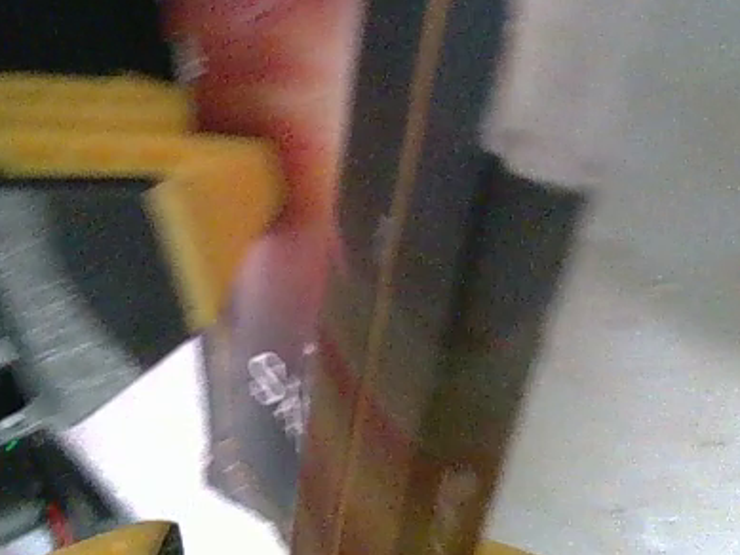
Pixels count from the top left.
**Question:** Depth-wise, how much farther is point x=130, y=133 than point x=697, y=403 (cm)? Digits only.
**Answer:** 2.1

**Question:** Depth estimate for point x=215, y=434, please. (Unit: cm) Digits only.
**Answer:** 21.0

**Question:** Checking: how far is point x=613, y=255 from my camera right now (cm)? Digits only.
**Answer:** 12.3

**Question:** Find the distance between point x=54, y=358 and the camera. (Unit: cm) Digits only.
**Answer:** 13.1

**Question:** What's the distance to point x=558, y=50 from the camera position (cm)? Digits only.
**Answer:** 11.9

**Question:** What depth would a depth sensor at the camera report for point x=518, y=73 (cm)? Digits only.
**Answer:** 12.6

